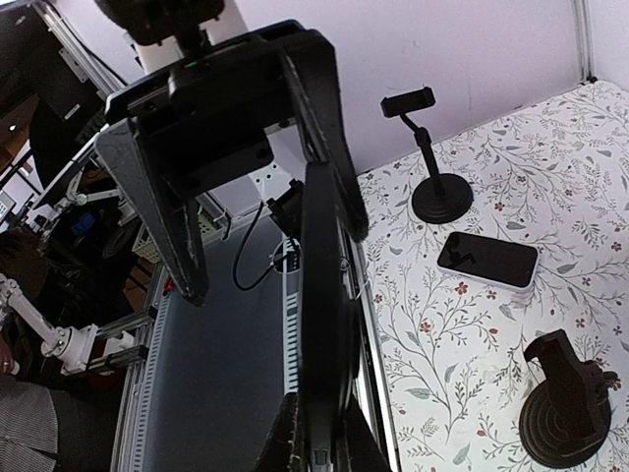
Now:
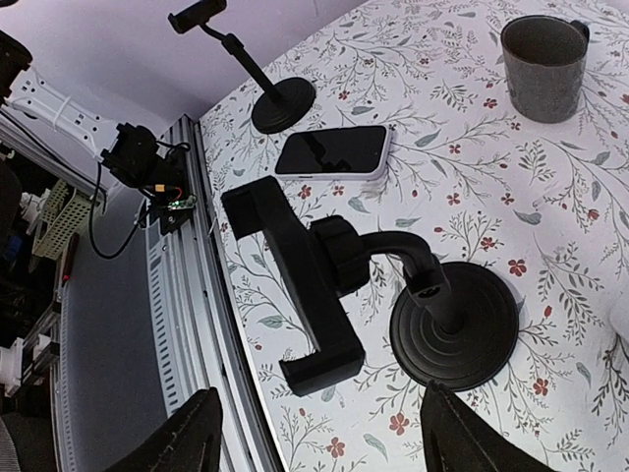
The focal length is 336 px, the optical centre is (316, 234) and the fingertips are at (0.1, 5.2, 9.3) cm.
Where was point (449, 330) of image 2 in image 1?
[567, 423]
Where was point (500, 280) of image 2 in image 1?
[604, 392]
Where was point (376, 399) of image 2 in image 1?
[497, 467]
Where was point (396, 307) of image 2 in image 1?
[529, 400]
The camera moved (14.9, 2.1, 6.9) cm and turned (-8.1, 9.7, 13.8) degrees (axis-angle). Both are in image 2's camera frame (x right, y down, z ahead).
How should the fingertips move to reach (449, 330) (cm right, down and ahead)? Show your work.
In image 1: (567, 423)
Lens distortion: too large to triangulate
Estimated depth: about 23.9 cm
Right of the camera: about 10.4 cm
Down from the camera: about 7.5 cm
Offset = (right, down, depth) - fingertips = (10.4, 7.5, 23.9) - (0.1, 5.2, 9.3) = (10.3, 2.3, 14.6) cm
Would closing now pinch that exact spot? no
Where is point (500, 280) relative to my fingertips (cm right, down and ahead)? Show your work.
In image 1: (604, 392)
Lens distortion: too large to triangulate
Estimated depth: about 24.9 cm
Right of the camera: about 15.4 cm
Down from the camera: about 3.9 cm
Offset = (right, down, depth) - fingertips = (15.4, 3.9, 24.9) - (0.1, 5.2, 9.3) = (15.3, -1.3, 15.6) cm
Would closing now pinch that exact spot? no
